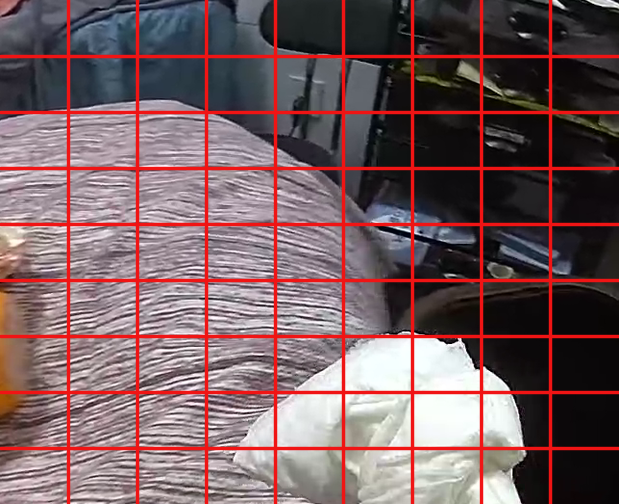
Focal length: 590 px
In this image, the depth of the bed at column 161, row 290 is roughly 0.284 m.
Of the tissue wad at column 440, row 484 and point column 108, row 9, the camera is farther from point column 108, row 9.
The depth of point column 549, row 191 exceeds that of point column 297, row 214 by 0.385 m.
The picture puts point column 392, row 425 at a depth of 0.098 m.
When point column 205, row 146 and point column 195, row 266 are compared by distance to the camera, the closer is point column 195, row 266.
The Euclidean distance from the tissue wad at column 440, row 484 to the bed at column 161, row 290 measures 0.218 m.
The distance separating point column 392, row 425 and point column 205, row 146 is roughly 0.331 m.
